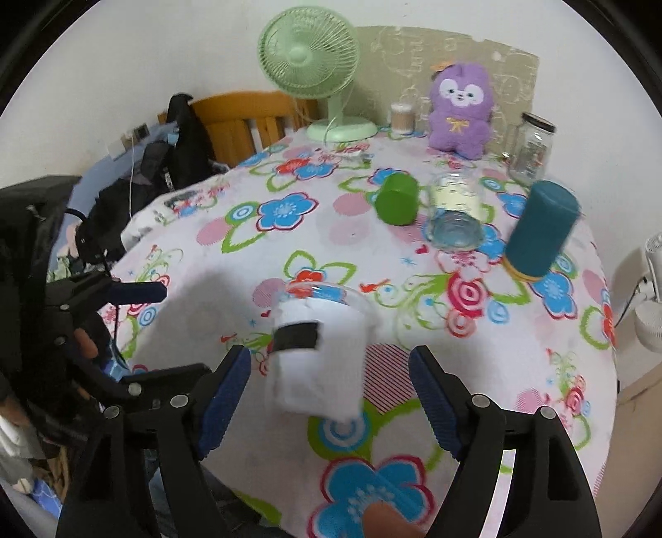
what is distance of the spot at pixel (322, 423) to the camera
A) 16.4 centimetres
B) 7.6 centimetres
A)
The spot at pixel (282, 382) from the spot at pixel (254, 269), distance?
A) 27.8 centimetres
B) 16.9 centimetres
B)
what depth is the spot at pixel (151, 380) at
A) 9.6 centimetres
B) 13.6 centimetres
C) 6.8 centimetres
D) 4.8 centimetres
A)
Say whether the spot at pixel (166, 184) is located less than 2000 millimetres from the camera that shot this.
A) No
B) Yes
B)
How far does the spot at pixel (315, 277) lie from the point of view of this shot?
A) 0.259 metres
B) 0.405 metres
A)
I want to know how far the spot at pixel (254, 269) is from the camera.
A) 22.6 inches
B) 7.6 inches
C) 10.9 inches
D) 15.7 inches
C)
